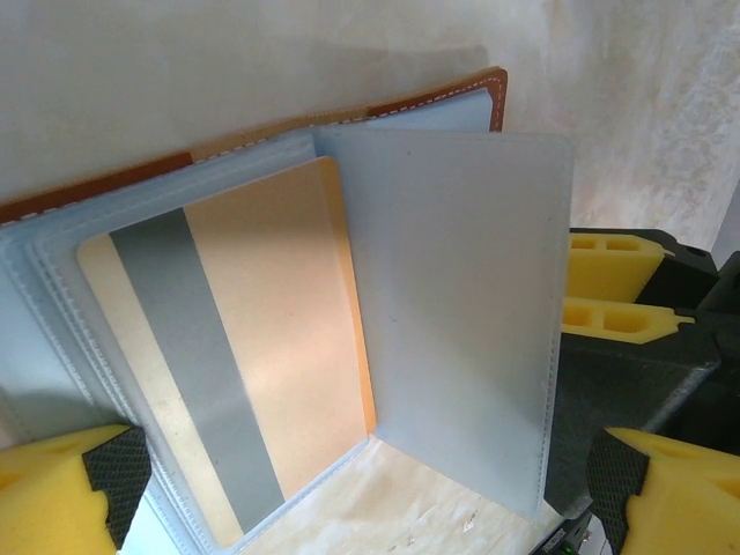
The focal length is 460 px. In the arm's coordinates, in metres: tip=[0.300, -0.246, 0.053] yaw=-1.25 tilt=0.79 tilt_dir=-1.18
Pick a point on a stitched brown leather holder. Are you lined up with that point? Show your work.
Stitched brown leather holder: at (491, 80)
Spot straight below the gripper: (282, 386)
Gap right in the picture ≈ 0.092 m
Gap up in the picture ≈ 0.071 m
Picture right, in the arm's axes = (cos(yaw), sin(yaw)) = (cos(-1.25), sin(-1.25)) = (0.315, -0.949)
Picture up, in the arm's axes = (-sin(yaw), cos(yaw)) = (0.949, 0.315)
Move = gap right · picture right + gap up · picture up = 0.092 · (0.315, -0.949) + 0.071 · (0.949, 0.315) = (0.096, -0.065) m
Target = tip + move = (0.300, -0.246) + (0.096, -0.065) = (0.396, -0.311) m
Length of the move = √(0.096² + (-0.065)²) = 0.116 m
Lined up (within 0.02 m)? 0.116 ≥ 0.02, so no
